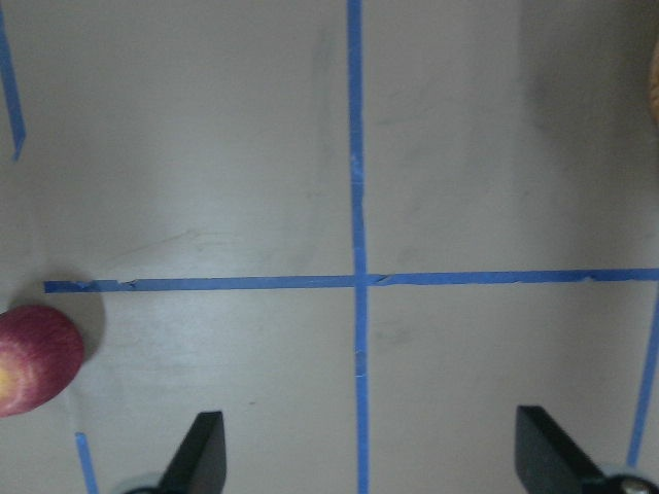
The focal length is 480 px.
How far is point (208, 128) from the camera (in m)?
0.339
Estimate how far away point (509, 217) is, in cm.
35.6
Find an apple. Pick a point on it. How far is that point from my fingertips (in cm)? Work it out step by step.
Where the fingertips would meet: at (366, 419), depth: about 16.0 cm
Apple: at (42, 349), depth: about 34.0 cm
Forward = object depth - fingertip depth = 34.0 - 16.0 = 18.0 cm
Right of the fingertips: about -21.7 cm
Down from the fingertips: about 1.5 cm
Straight-line distance = sqrt(forward^2 + right^2 + down^2) = sqrt(18.0^2 + (-21.7)^2 + 1.5^2) = 28.2 cm
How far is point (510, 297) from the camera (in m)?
0.374
